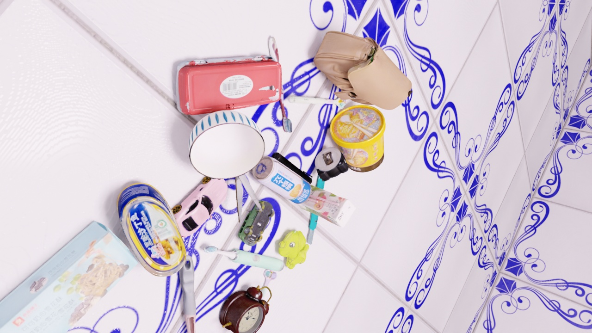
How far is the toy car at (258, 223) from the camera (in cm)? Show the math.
Edge pixels: (267, 201), (245, 243)
Physical span across the line of sight ≈ 9.2 cm
Span in the image = sqrt((267 - 245)^2 + (243 - 201)^2) = 47 px
Focal length ≈ 420 px
Distance = focal length * physical span / span in the image = 420 * 9.2 / 47 = 82.2 cm
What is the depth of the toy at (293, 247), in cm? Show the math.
Edge pixels: (286, 234), (302, 263)
Physical span across the line of sight ≈ 7.4 cm
Span in the image = sqrt((302 - 286)^2 + (263 - 234)^2) = 33 px
Distance = focal length * physical span / span in the image = 420 * 7.4 / 33 = 94.2 cm
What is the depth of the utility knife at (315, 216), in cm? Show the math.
Edge pixels: (321, 178), (308, 244)
Physical span across the line of sight ≈ 15.4 cm
Span in the image = sqrt((321 - 308)^2 + (244 - 178)^2) = 67 px
Distance = focal length * physical span / span in the image = 420 * 15.4 / 67 = 96.5 cm
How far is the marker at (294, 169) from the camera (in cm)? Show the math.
Edge pixels: (273, 153), (312, 180)
Physical span across the line of sight ≈ 9.8 cm
Span in the image = sqrt((312 - 273)^2 + (180 - 153)^2) = 47 px
Distance = focal length * physical span / span in the image = 420 * 9.8 / 47 = 87.6 cm
